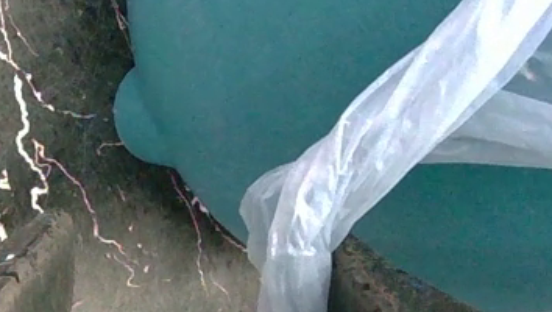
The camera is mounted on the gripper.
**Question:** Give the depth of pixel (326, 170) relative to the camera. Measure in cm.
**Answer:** Depth: 11 cm.

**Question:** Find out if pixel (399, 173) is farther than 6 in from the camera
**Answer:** No

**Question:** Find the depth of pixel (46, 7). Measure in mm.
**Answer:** 206 mm.

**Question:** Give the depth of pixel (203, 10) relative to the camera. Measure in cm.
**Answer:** Estimated at 16 cm.

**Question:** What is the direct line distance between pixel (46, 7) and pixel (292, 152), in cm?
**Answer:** That's roughly 10 cm.

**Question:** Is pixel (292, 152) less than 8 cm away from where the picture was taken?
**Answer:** No

